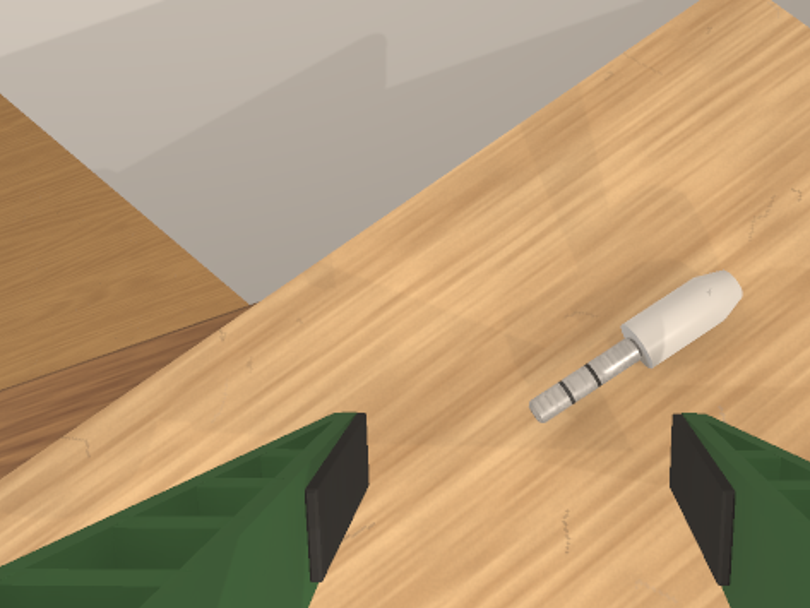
Operator: In order to align with the plug, should the arm translate left or right? Answer in JSON.
Robot: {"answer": "right"}
Operator: Please give the horizontal and the vertical move that line up the jaws with point <209, 65>. Measure in m. Answer in JSON. Use signs: + is left and up.
Robot: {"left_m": 0.192, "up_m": 0.125}
Operator: Give the along-axis distance from the fingertip plane to the plug. Measure in m. Answer in JSON.
Robot: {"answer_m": 0.019}
Operator: Is the pointing axis of your fingers within 0.05 m of point <425, 117>? Answer in JSON.
Robot: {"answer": false}
Operator: you need to point at the plug - up or down in your camera picture? Answer in JSON.
Robot: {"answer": "up"}
